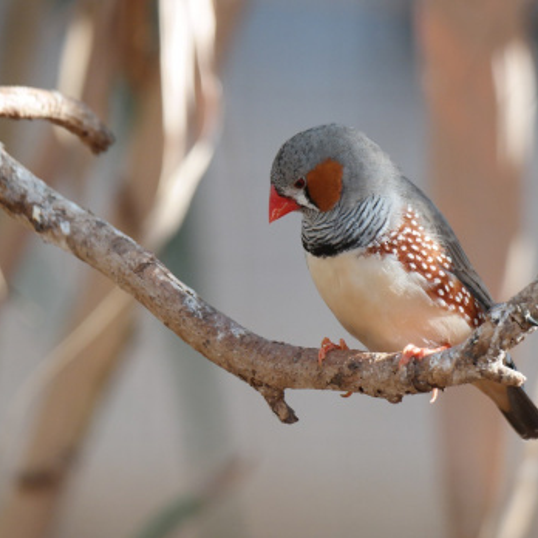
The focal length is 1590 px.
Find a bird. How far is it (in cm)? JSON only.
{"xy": [384, 254], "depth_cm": 41.4}
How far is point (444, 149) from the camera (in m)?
0.477
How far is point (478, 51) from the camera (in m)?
0.473
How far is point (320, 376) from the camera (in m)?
0.364
